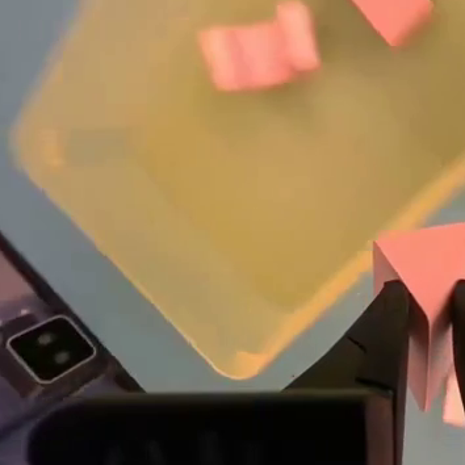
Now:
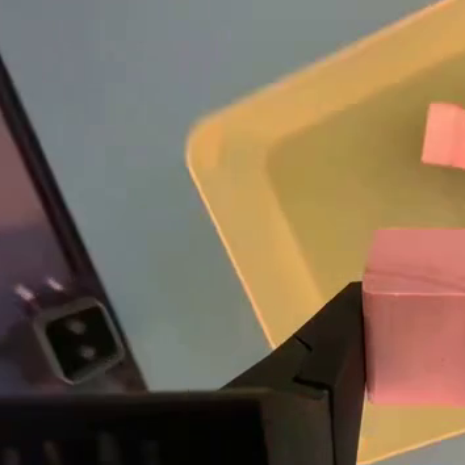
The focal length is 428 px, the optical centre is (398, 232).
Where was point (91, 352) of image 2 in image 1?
[64, 356]
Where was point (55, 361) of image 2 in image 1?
[29, 369]
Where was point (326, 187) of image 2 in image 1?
[184, 151]
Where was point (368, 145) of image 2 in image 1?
[200, 98]
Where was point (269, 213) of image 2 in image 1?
[147, 191]
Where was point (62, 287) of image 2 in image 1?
[29, 311]
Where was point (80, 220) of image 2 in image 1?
[28, 253]
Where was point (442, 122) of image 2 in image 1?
[216, 48]
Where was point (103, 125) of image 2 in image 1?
[9, 169]
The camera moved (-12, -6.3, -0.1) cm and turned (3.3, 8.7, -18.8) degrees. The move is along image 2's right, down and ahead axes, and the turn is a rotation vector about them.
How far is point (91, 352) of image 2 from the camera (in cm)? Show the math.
Same point in image 1: (64, 356)
Lens distortion: small
Corrected for the turn = (64, 356) rotated by (-3.3, -8.7, 18.8) degrees = (-92, 258)
Parallax in x = -92 - 91 = -183 px
Pixels from centre = -92 - 398 = -490 px
Depth = (focal length * move right - pixels from centre * move ahead) / parallax = (428 * (-12) - (-490) * (-0.1)) / (-183) = (-5136 - 49) / (-183) = -5185 / (-183) = 28.3 cm
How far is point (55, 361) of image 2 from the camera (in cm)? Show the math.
Same point in image 1: (29, 369)
Lens distortion: too large to triangulate
Estimated depth: about 25.6 cm
